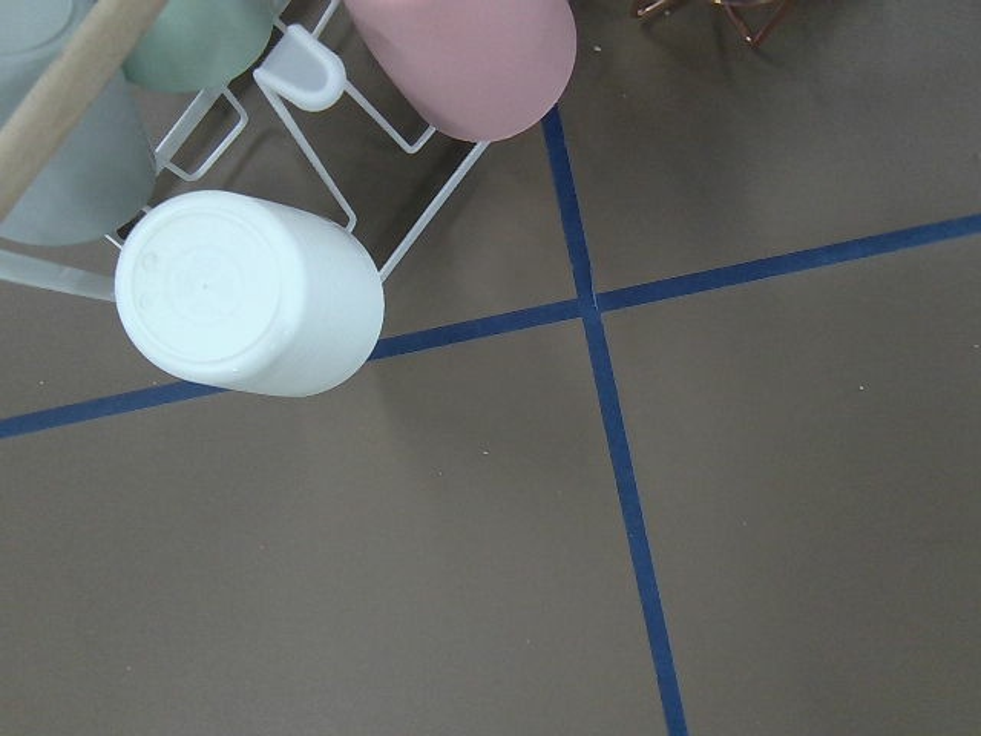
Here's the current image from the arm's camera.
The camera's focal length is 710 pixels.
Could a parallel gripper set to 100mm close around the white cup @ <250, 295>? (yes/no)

Yes.

